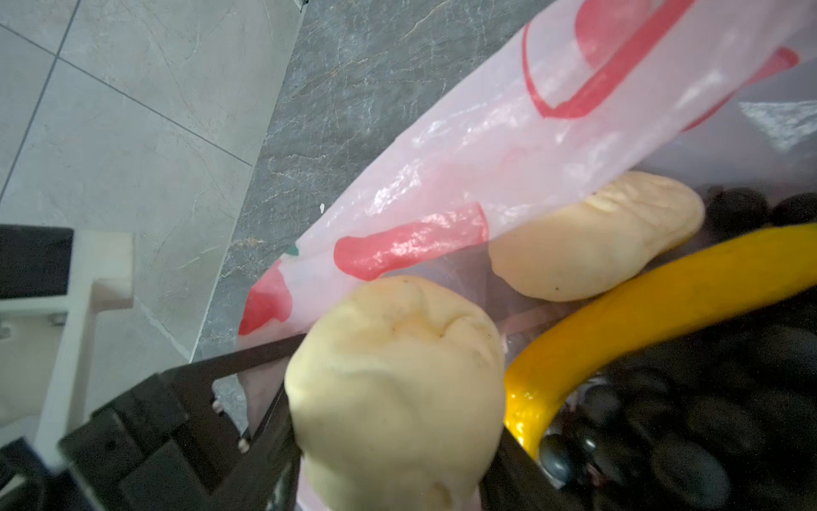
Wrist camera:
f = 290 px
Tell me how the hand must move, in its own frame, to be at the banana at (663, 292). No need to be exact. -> right by 4 inches, up by 1 inch and forward by 1 inch
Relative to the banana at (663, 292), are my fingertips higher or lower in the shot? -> lower
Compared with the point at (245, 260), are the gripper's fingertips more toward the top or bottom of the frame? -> bottom
